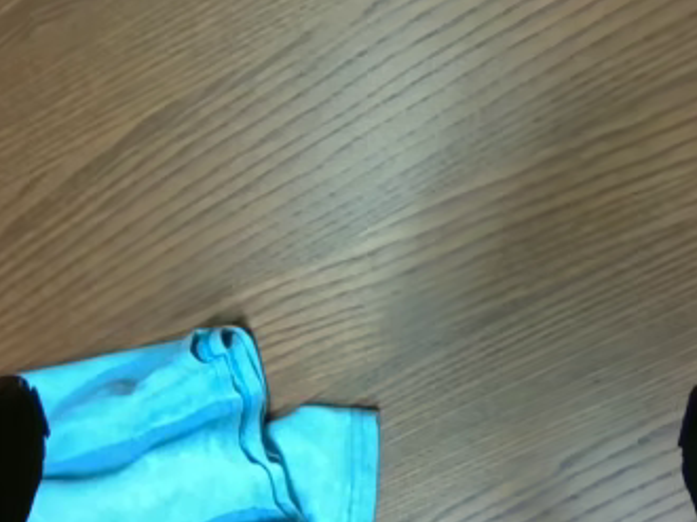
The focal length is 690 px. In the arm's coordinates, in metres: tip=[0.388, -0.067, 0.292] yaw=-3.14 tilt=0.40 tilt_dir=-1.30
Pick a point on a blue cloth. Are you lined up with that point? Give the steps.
Blue cloth: pixel (172, 472)
Where the gripper would land: (423, 201)
Error right in the picture ≈ -0.147 m
Error up in the picture ≈ -0.166 m
Picture right, in the arm's axes = (cos(yaw), sin(yaw)) = (cos(-3.14), sin(-3.14)) = (-1.000, -0.002)
Picture up, in the arm's axes = (-sin(yaw), cos(yaw)) = (0.002, -1.000)
Move = error right * picture right + error up * picture up = -0.147 * (-1.000, -0.002) + (-0.166) * (0.002, -1.000) = (0.147, 0.166) m
Goal = tip + move = (0.388, -0.067) + (0.147, 0.166) = (0.535, 0.099) m
Distance to move = sqrt(0.147^2 + 0.166^2) = 0.222 m
Lined up (within 0.02 m)? 0.222 >= 0.02, so no
